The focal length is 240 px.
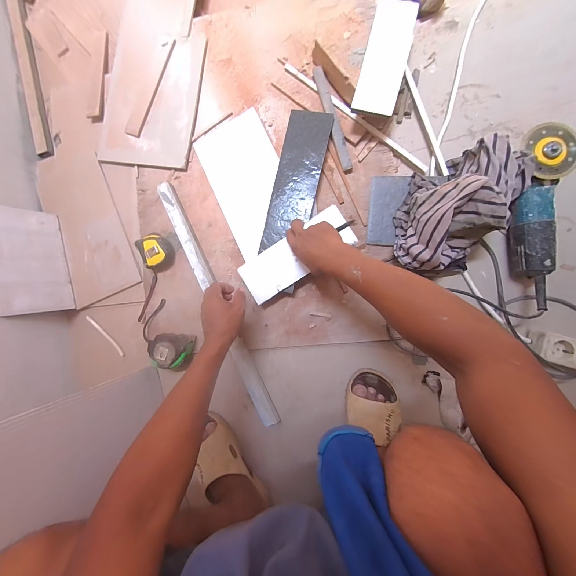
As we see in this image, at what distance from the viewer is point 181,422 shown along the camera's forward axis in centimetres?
31.9

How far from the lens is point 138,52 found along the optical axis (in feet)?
1.965

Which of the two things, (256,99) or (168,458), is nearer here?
(168,458)

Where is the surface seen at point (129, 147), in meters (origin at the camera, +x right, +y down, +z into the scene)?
(-0.390, -0.347, 0.603)

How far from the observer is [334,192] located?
1.788ft

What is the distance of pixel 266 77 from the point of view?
0.568 meters

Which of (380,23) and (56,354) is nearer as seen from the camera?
(380,23)

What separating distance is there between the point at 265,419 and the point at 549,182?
28.23 inches

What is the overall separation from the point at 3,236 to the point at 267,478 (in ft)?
2.566

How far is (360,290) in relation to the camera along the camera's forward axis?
36.1cm

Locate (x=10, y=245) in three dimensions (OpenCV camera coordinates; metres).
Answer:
(-0.608, -0.093, 0.536)

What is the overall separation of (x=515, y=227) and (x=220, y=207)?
24.43 inches

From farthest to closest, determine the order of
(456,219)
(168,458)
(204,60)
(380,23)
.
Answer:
(204,60) > (380,23) > (456,219) > (168,458)

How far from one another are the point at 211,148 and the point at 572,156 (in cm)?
70.5

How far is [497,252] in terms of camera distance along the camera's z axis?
0.523 meters

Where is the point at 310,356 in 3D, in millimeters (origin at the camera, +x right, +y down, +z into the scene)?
(51, 155, 558)

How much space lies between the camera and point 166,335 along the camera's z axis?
553 mm

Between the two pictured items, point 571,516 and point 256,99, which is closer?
point 571,516

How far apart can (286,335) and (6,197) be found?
0.734 metres

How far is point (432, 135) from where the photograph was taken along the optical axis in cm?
51.7

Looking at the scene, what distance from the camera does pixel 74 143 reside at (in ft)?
2.076

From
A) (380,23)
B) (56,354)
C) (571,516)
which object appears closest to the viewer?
(571,516)

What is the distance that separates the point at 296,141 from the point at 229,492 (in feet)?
2.372
